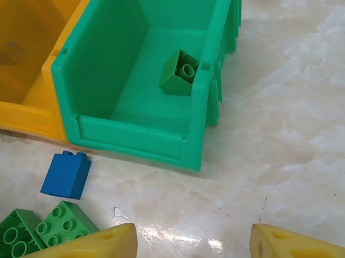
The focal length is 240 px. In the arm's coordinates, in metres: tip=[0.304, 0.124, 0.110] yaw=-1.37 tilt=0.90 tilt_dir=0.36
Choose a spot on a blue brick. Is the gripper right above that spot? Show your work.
Blue brick: at (66, 173)
Spot straight below the gripper: (218, 245)
Offset right in the picture ≈ -0.134 m
Offset up in the picture ≈ 0.061 m
Picture right, in the arm's axes = (cos(yaw), sin(yaw)) = (cos(-1.37), sin(-1.37)) = (0.199, -0.980)
Picture up, in the arm's axes = (-sin(yaw), cos(yaw)) = (0.980, 0.199)
Move = offset right × picture right + offset up × picture up = -0.134 × (0.199, -0.980) + 0.061 × (0.980, 0.199) = (0.033, 0.143) m
Target = tip + move = (0.304, 0.124) + (0.033, 0.143) = (0.337, 0.267) m
Distance to move = √(0.033² + 0.143²) = 0.147 m
Lined up (within 0.02 m)? 0.147 ≥ 0.02, so no
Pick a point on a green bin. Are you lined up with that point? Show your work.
Green bin: at (150, 90)
Spot straight below the gripper: (218, 245)
Offset right in the picture ≈ -0.063 m
Offset up in the picture ≈ 0.151 m
Picture right, in the arm's axes = (cos(yaw), sin(yaw)) = (cos(-1.37), sin(-1.37)) = (0.199, -0.980)
Picture up, in the arm's axes = (-sin(yaw), cos(yaw)) = (0.980, 0.199)
Move = offset right × picture right + offset up × picture up = -0.063 × (0.199, -0.980) + 0.151 × (0.980, 0.199) = (0.135, 0.092) m
Target = tip + move = (0.304, 0.124) + (0.135, 0.092) = (0.439, 0.216) m
Distance to move = √(0.135² + 0.092²) = 0.163 m
Lined up (within 0.02 m)? 0.163 ≥ 0.02, so no
